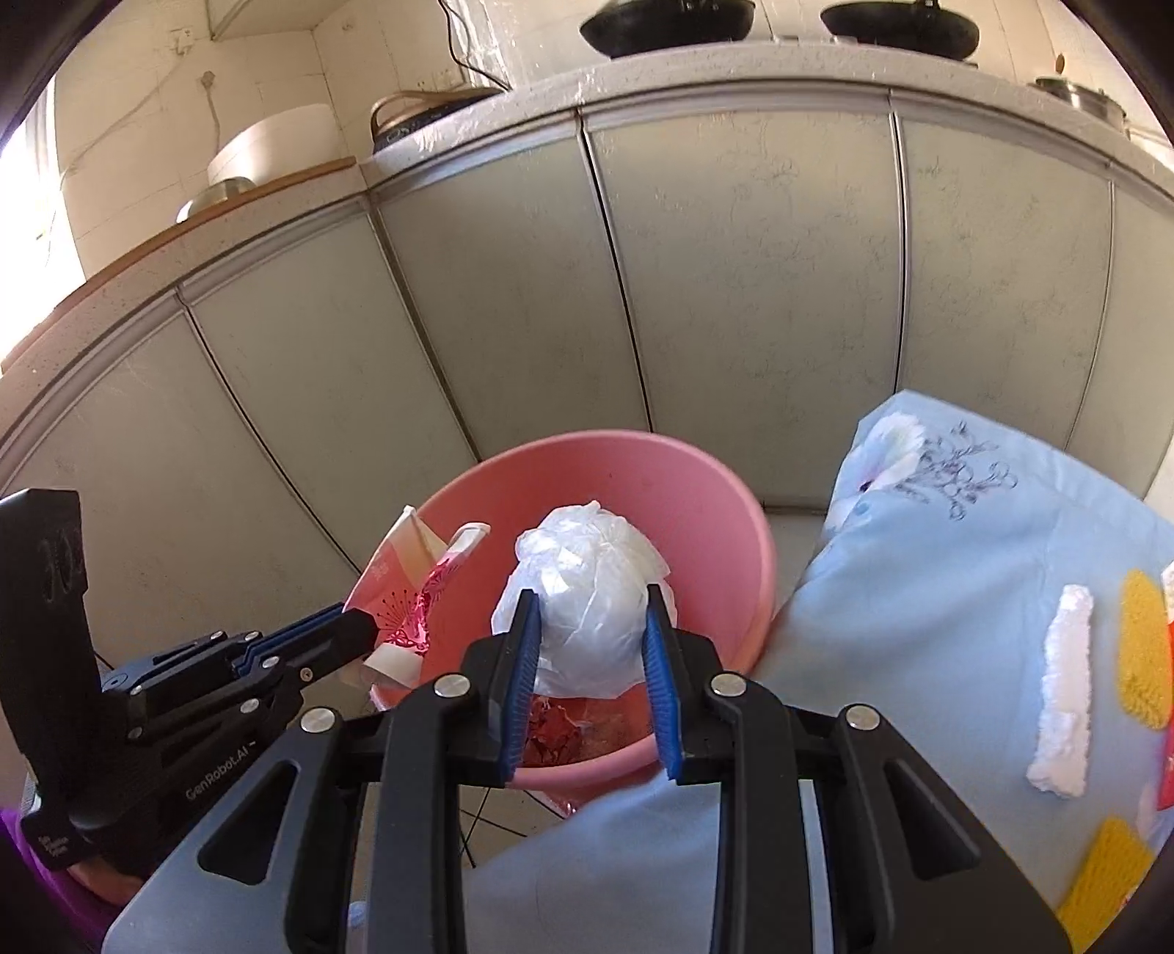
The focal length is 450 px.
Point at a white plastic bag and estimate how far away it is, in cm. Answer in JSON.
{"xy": [588, 564], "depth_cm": 11.5}
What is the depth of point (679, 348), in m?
0.627
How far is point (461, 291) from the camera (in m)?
0.665
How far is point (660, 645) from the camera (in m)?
0.090
